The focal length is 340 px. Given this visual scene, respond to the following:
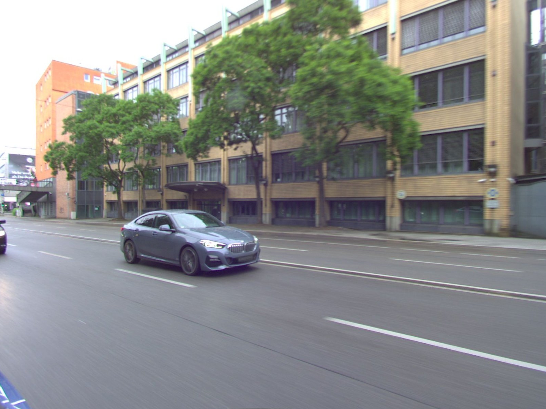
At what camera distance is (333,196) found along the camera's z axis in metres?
27.3

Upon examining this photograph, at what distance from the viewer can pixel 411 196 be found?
23.5 meters

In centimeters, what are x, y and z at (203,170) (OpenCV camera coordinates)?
(-796, -379, 3852)

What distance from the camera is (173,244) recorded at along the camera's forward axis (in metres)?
7.83

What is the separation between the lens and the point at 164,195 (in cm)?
4287

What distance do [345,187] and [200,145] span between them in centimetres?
1144

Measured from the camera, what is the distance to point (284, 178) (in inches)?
1235

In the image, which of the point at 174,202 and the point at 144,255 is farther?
the point at 174,202

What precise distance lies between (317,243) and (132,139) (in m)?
25.2

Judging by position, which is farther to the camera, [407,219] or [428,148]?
[407,219]

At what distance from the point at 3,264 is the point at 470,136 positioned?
977 inches

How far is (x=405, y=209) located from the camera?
24.9 metres

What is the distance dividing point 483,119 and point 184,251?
20.4 m

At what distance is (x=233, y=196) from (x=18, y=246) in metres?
22.0

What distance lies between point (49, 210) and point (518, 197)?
6988cm

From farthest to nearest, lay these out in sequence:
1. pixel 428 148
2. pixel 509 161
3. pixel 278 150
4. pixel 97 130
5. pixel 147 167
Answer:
pixel 147 167, pixel 97 130, pixel 278 150, pixel 428 148, pixel 509 161

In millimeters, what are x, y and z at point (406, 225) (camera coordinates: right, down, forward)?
(9271, 1390, 23996)

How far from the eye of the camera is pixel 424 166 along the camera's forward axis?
23.6 metres

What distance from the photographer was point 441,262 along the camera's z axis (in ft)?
30.6

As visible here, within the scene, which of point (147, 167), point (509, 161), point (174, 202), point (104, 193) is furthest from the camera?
point (104, 193)

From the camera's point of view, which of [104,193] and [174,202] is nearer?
[174,202]

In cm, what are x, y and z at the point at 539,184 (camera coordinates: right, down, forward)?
(1602, -115, 2113)

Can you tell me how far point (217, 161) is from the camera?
36582 millimetres
